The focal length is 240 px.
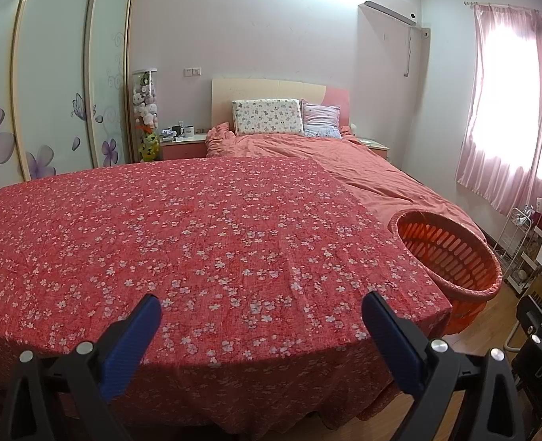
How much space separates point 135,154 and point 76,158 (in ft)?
3.474

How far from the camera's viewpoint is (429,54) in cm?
214.1

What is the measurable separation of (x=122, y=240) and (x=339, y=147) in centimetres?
197.7

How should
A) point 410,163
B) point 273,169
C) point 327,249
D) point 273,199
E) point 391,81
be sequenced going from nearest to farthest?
point 327,249
point 273,199
point 273,169
point 391,81
point 410,163

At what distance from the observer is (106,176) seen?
530 millimetres

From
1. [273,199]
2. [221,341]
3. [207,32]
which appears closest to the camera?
[221,341]

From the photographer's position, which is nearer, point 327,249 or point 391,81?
point 327,249

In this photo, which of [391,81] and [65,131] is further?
[391,81]

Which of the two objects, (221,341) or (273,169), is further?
(273,169)

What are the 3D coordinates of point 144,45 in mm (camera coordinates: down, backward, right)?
(-1752, -1704, -1227)

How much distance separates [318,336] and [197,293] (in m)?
0.134

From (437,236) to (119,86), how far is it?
2.531m

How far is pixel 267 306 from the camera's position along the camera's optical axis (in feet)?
0.792

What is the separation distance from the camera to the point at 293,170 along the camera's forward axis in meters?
0.614

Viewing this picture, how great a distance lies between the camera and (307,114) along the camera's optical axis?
229.6 centimetres

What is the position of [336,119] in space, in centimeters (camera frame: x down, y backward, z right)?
(-107.5, -238.3, 70.4)

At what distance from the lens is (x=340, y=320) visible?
0.230m

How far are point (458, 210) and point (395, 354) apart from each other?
1.503m

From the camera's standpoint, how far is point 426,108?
2.478 metres

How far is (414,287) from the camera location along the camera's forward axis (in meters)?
0.274

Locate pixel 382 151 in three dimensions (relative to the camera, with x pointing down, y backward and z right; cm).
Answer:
(-79.1, -249.5, 127.1)

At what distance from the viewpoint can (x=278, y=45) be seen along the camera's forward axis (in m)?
2.037

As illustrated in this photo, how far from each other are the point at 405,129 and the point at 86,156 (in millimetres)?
3584
